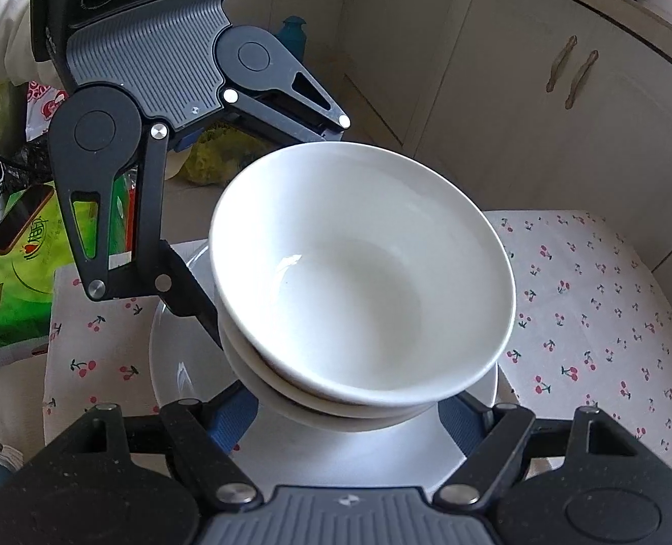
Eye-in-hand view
Q: Does the point at column 183, row 502 or the point at column 522, row 189 sit farther from the camera?
1) the point at column 183, row 502
2) the point at column 522, row 189
A: 2
Q: how far is it the point at column 284, row 171 to the point at column 224, row 88
1) 5 cm
2) 3 cm
A: 1
Q: Does the point at column 458, row 103 fall at a range of less than 200 cm from the camera?
1) No
2) Yes
A: 2
Q: Depth estimate for the point at column 421, row 86, please.
1) 56 cm
2) 104 cm
3) 191 cm
4) 352 cm
A: 2
Q: What's the depth of the point at column 620, row 75 in this frame?
1) 46 cm
2) 25 cm
A: 1
Q: From the viewpoint of this shot, is the point at column 224, row 88 under 30 cm away?
1) Yes
2) No
A: 1
Q: Would you say the point at column 284, row 171 lies more than 30 cm from where the camera is?
1) No
2) Yes
A: 1
